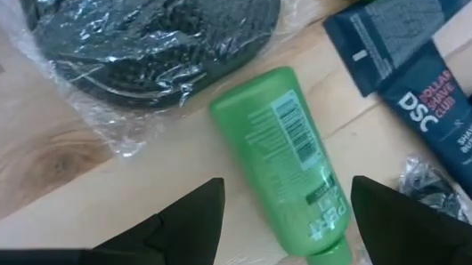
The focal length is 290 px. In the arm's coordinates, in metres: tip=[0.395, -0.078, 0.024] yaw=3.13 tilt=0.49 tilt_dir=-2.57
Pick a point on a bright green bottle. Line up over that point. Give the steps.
Bright green bottle: at (286, 172)
Spot straight below the gripper: (285, 182)
Offset right in the image ~ 0.000 m
Offset up in the image ~ 0.003 m
Image right, in the arm's axes = (cos(yaw), sin(yaw)) = (cos(3.13), sin(3.13)) = (-1.000, 0.012)
Image up, in the arm's axes = (-sin(yaw), cos(yaw)) = (-0.012, -1.000)
Move = offset right * image right + offset up * image up = 0.000 * (-1.000, 0.012) + 0.003 * (-0.012, -1.000) = (0.000, -0.003) m
Goal = tip + move = (0.395, -0.078) + (0.000, -0.003) = (0.395, -0.081) m
Length of the move = sqrt(0.000**2 + (-0.003)**2) = 0.003 m
Lined up to begin with (within 0.02 m)? 0.003 < 0.02, so yes
